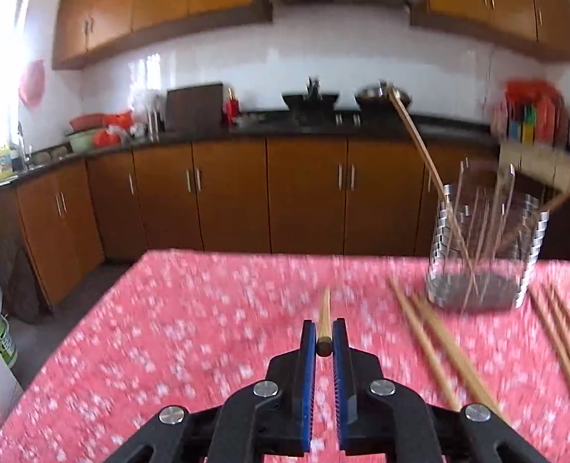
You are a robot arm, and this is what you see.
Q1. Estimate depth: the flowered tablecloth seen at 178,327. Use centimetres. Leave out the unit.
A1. 30.7

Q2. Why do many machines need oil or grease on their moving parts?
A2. Oil or grease reduces friction and wear between the moving parts.

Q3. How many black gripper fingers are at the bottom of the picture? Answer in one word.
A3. Two

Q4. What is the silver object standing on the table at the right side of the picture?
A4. It is a metal mesh holder with wooden sticks in it.

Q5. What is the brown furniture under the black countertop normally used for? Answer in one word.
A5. Storage

